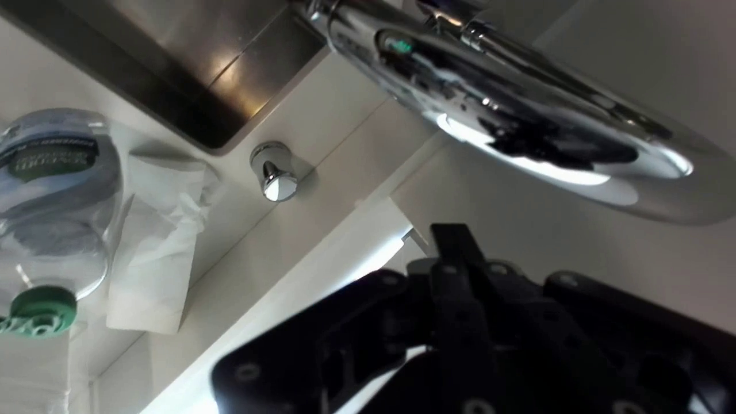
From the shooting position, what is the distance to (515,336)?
101mm

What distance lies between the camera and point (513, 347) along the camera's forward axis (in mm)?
100

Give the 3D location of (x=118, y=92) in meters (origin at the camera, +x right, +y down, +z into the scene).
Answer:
(-0.231, -0.106, 0.386)

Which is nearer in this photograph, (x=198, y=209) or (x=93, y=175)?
(x=93, y=175)

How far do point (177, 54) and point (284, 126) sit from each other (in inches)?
7.53

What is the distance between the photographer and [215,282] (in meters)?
0.53

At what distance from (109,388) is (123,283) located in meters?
0.17

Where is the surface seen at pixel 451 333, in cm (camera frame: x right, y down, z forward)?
(1.8, 2.7, 9.2)

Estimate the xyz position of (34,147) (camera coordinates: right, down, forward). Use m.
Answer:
(-0.251, -0.046, 0.315)

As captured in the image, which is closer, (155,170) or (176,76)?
(155,170)

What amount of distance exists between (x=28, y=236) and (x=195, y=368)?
286 mm

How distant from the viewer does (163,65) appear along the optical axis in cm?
54.0

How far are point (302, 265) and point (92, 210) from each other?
0.24 meters

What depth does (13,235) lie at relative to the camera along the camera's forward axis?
0.839 ft

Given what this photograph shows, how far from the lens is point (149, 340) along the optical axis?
53.2cm

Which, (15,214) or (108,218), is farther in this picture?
(108,218)

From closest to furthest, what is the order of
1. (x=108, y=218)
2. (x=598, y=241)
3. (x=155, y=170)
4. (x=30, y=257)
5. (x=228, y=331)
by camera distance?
1. (x=30, y=257)
2. (x=108, y=218)
3. (x=598, y=241)
4. (x=155, y=170)
5. (x=228, y=331)

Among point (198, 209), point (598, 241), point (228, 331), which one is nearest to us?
point (598, 241)

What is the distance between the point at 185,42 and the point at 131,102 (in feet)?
0.59

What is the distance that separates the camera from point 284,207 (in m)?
0.54

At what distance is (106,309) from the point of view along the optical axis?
46.8 centimetres

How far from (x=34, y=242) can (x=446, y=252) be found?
0.835 ft

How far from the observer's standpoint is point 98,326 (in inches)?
19.93
